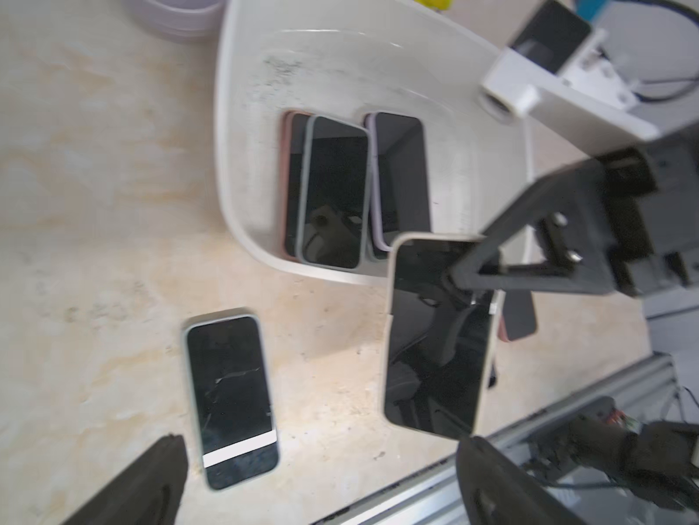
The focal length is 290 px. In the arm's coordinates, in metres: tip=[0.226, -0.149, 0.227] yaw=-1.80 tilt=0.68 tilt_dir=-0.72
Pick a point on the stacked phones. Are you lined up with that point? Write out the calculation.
Stacked phones: at (335, 190)
Spot straight below the gripper: (236, 355)
Gap right in the image: about 0.090 m
Gap up in the image: about 0.152 m
Image right, in the arm's axes = (cos(yaw), sin(yaw)) = (cos(-1.80), sin(-1.80)) = (-0.227, -0.974)
Image up, in the arm's axes = (-sin(yaw), cos(yaw)) = (0.974, -0.227)
Move = gap right * image right + gap up * image up = 0.090 * (-0.227, -0.974) + 0.152 * (0.974, -0.227) = (0.128, -0.122) m
Goal = tip + move = (0.226, -0.149) + (0.128, -0.122) = (0.354, -0.271) m
Distance to move = sqrt(0.128^2 + (-0.122)^2) = 0.177 m
Lined up (within 0.02 m)? 0.177 >= 0.02, so no
